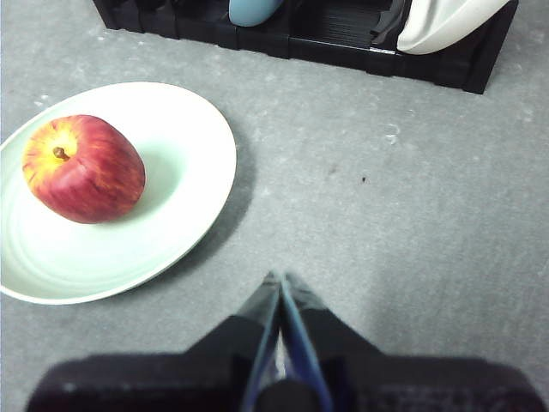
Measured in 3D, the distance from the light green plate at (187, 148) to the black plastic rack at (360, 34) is 20.3 cm.
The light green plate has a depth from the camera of 31.9 cm.
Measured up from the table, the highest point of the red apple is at 7.1 cm.
